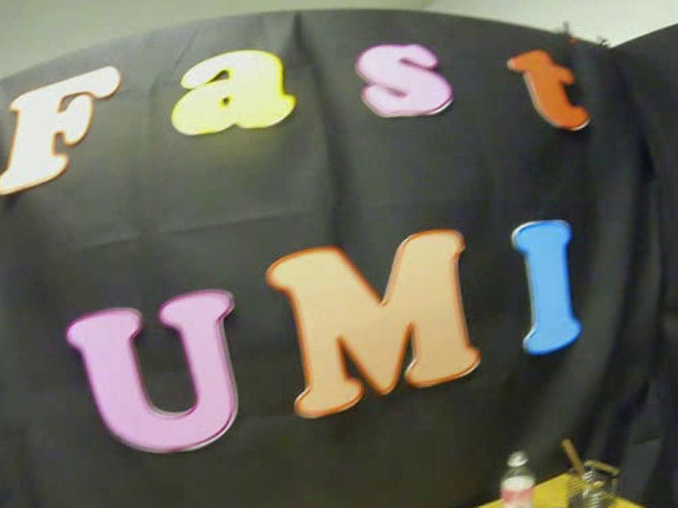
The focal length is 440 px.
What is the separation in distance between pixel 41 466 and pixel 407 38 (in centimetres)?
122.3

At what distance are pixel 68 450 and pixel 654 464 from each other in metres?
1.354

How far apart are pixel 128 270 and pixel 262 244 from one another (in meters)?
0.230

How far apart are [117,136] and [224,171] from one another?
0.741 feet

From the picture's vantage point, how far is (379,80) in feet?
2.674

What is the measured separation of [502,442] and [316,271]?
1.706ft

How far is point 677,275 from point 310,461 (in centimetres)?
93.7

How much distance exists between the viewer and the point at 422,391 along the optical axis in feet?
2.330

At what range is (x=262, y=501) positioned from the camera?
24.43 inches

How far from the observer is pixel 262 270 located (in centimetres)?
70.2

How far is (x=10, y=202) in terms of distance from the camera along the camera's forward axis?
64.1cm

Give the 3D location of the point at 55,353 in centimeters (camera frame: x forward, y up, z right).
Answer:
(60.6, -16.6, -48.5)

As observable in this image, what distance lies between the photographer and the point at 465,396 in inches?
28.50

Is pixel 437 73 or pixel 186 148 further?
pixel 437 73

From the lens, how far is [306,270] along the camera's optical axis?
2.330 feet

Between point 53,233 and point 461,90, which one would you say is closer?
point 53,233

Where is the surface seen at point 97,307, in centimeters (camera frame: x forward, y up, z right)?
(63.8, -8.3, -40.3)

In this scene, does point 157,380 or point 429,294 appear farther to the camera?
point 429,294

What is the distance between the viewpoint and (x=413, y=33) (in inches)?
33.81

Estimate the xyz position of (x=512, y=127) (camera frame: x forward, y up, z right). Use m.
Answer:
(0.850, 0.328, 0.367)

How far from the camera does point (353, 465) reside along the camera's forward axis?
663mm
